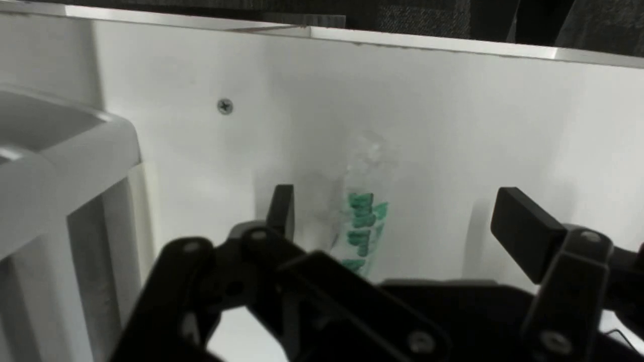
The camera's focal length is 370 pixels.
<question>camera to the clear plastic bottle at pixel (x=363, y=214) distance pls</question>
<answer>19.1 centimetres.</answer>
